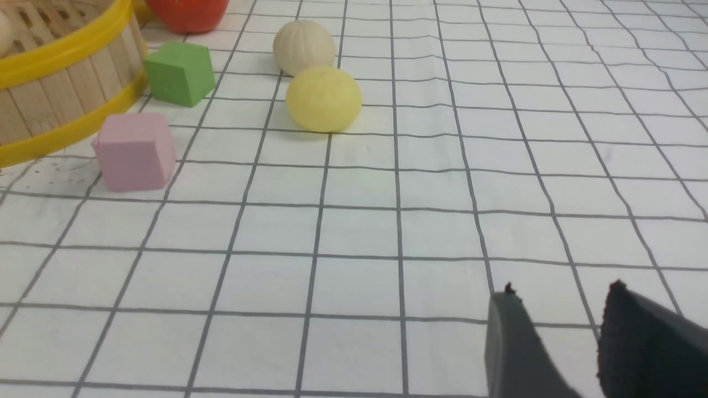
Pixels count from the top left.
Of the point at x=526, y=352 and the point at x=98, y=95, the point at x=526, y=352 is higher.
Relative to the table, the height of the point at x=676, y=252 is 0.000 metres.
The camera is 0.212 metres above the table.
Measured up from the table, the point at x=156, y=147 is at 0.031 metres.
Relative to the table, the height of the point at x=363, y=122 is 0.000 metres.
